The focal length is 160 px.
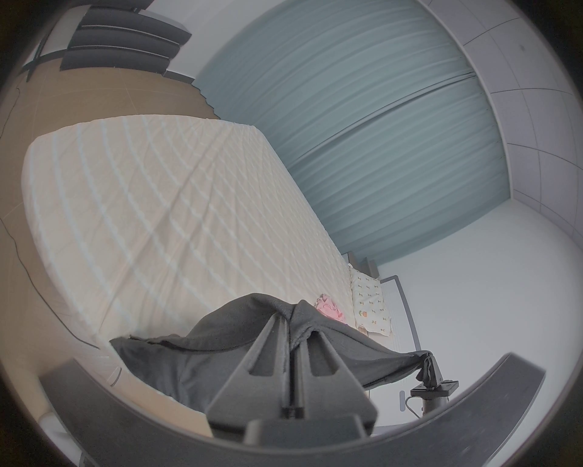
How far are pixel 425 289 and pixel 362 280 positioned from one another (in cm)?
66.7

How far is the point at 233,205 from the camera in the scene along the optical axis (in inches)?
23.21

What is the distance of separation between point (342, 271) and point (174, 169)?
4.588 feet

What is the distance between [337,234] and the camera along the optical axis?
72.96 inches

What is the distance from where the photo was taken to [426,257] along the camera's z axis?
4.872 ft

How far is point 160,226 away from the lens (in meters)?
0.326

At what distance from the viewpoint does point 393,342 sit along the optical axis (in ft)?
3.319

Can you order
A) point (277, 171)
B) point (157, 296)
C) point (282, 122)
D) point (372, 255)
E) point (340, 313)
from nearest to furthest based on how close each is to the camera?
point (157, 296) < point (340, 313) < point (277, 171) < point (282, 122) < point (372, 255)

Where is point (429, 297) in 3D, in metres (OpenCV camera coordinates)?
(1.310, 0.606, 1.119)

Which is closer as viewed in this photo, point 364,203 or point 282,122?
point 282,122

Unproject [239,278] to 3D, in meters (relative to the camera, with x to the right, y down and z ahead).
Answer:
(-0.160, 0.141, 0.474)

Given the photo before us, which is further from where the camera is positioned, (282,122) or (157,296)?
(282,122)

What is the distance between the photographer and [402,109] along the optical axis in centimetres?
105.3

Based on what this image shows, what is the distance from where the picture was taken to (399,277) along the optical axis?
5.061 feet

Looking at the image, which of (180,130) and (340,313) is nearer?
(180,130)

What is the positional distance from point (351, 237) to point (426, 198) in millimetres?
985

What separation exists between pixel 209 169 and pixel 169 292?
18.21 inches

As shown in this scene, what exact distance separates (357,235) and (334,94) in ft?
5.006

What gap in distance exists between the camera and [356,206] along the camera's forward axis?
163.0 centimetres

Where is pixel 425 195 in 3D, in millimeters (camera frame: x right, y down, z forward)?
(1469, -407, 1360)

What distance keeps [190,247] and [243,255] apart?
7.42 inches

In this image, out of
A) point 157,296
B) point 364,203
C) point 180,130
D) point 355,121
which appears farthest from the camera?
point 364,203

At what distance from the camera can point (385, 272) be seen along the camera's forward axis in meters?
1.727
